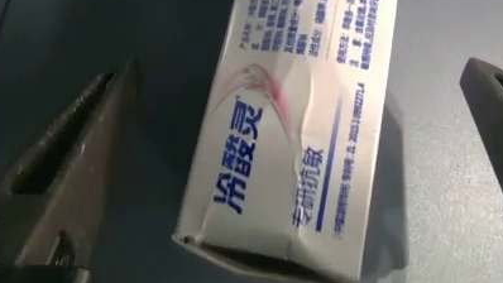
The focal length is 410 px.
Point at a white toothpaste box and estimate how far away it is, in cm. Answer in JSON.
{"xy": [274, 209], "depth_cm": 9.0}
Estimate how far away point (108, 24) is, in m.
0.168
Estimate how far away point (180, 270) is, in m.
0.142
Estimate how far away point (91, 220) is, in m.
0.089
